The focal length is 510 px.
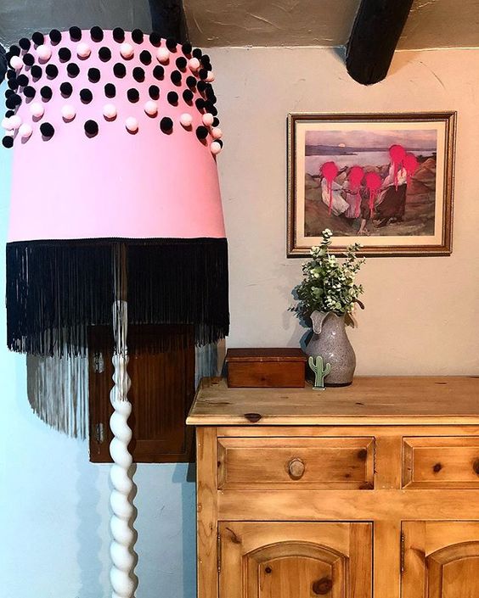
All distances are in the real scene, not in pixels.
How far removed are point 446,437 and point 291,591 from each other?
523 millimetres

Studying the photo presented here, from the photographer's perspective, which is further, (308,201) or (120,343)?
(308,201)

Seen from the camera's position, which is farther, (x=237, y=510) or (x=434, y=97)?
(x=434, y=97)

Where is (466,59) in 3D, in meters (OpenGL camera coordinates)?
(0.71, 0.75, -1.59)

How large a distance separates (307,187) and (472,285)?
62 centimetres

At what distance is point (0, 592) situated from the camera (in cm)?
173

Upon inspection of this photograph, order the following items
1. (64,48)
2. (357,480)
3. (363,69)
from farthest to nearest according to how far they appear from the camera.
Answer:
1. (363,69)
2. (357,480)
3. (64,48)

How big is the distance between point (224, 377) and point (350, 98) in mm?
959

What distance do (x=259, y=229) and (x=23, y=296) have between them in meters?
0.78

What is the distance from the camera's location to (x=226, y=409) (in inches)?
48.4

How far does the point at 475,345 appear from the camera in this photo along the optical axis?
1641 mm

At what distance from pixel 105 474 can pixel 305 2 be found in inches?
61.0

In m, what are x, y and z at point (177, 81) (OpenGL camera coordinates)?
(-0.13, 0.46, -1.06)

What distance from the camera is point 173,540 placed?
5.57 ft

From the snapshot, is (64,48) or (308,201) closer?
(64,48)

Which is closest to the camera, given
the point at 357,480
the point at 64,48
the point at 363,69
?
the point at 64,48

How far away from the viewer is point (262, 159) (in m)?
1.62

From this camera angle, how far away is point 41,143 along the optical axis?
1007mm

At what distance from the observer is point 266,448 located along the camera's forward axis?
1.20 metres

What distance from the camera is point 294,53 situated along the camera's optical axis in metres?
1.59

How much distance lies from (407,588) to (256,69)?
59.4 inches

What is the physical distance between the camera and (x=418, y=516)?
120 cm

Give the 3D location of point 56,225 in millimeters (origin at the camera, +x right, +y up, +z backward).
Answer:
(-359, 145, -995)
